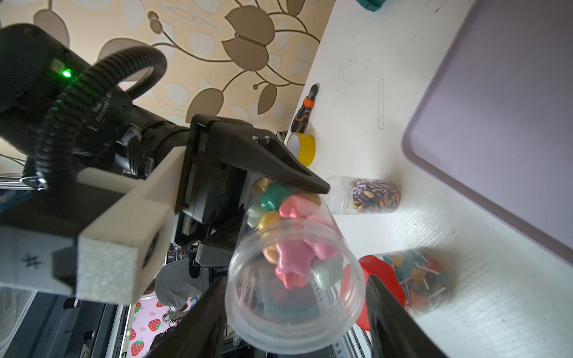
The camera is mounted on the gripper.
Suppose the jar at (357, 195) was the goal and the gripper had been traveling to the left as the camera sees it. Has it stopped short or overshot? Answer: Overshot
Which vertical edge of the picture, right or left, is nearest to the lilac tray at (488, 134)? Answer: Right
